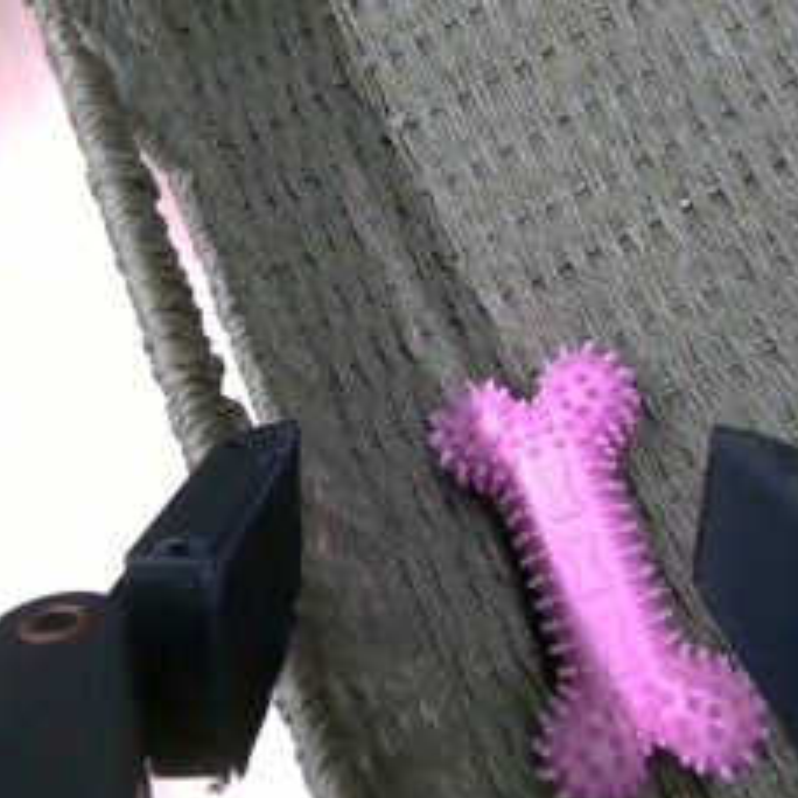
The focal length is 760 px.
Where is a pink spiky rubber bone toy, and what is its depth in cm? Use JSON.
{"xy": [652, 691], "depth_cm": 18.4}
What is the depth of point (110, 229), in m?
0.137
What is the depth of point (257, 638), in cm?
8.0
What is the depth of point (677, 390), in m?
0.225
